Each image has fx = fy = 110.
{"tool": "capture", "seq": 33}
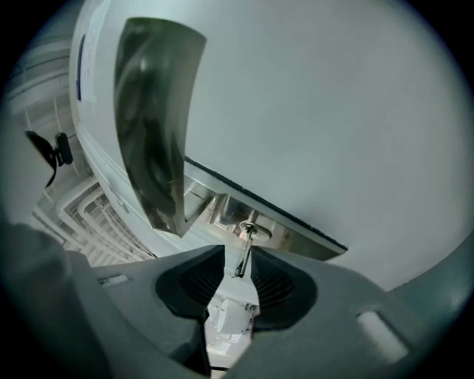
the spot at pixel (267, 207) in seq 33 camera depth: 11.4 cm.
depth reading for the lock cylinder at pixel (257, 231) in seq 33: 12.5 cm.
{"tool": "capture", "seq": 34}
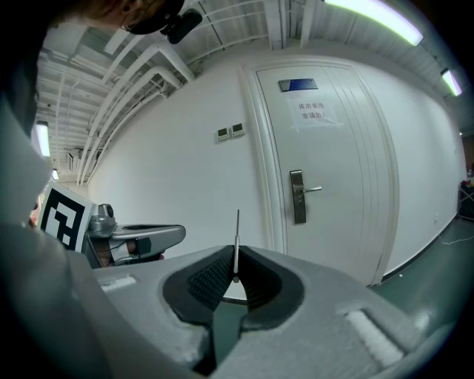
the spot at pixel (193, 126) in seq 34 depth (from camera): 79.7 cm.
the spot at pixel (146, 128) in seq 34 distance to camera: 97.2 cm.
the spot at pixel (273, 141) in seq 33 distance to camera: 7.0 cm.
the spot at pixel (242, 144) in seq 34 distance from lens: 70.1 cm.
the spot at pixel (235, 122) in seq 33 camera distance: 7.0 cm.
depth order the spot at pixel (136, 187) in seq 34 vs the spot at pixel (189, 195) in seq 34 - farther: The spot at pixel (136, 187) in seq 34.
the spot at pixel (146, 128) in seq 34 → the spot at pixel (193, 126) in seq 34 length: 71.8 cm.
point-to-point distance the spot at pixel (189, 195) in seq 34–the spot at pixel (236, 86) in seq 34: 93.8 cm.
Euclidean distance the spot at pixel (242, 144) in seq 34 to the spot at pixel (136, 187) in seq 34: 129.3 cm.
